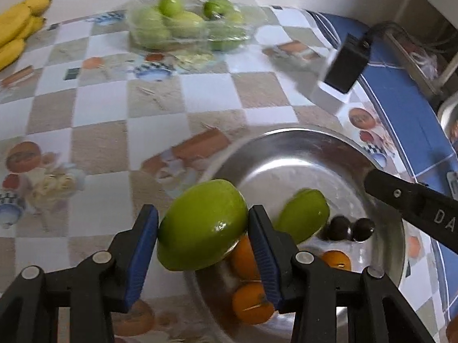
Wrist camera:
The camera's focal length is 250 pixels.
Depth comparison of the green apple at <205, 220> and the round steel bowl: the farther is the round steel bowl.
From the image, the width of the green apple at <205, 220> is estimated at 3.6 centimetres.
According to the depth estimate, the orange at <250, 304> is 15.7 centimetres from the camera.
